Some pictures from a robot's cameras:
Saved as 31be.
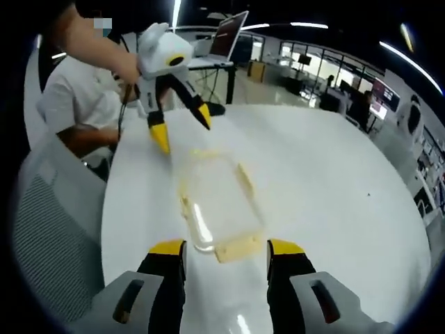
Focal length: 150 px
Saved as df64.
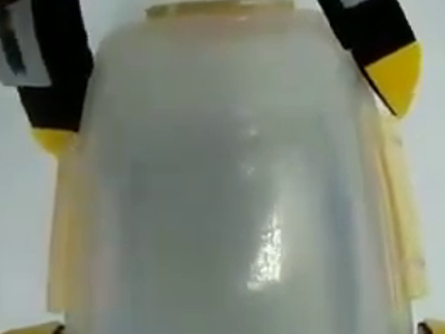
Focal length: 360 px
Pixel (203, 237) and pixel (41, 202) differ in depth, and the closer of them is pixel (203, 237).
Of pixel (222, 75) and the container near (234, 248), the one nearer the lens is the container near (234, 248).
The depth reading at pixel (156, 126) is 7 inches.
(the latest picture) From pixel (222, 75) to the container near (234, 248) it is 3 inches.
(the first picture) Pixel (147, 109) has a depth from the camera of 7 inches.
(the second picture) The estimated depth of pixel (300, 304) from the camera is 5 inches.
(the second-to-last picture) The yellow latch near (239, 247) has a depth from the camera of 7 inches.
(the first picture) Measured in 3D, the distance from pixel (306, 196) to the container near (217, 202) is 7 inches.
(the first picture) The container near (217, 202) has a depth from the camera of 9 inches.
